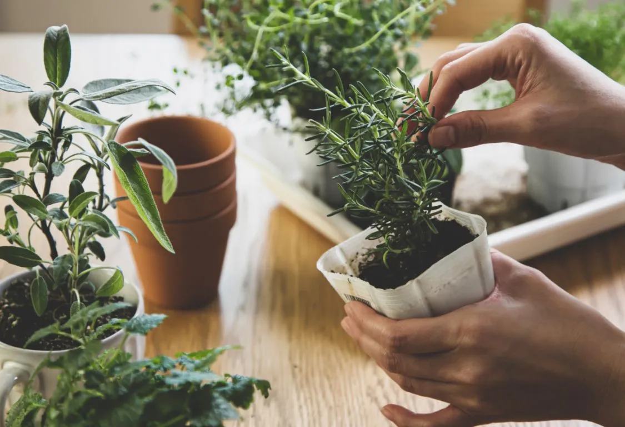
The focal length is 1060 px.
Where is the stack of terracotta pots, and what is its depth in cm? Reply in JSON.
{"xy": [184, 210], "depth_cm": 70.6}
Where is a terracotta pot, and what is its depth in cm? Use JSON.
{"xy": [189, 202], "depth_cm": 70.5}
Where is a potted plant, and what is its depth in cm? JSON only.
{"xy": [403, 206], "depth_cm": 58.1}
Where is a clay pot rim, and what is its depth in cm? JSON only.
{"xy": [196, 220], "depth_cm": 71.5}
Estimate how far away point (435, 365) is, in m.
0.62
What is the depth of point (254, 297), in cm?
78.0
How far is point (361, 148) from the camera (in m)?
0.59
